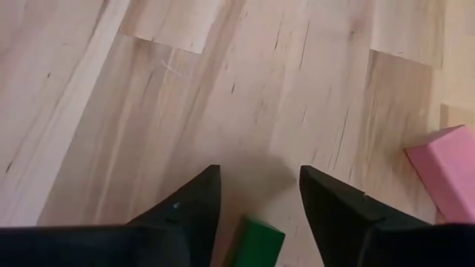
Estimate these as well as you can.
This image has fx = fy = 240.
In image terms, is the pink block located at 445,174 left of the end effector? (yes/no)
No.
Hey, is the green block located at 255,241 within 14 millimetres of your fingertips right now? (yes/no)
No.
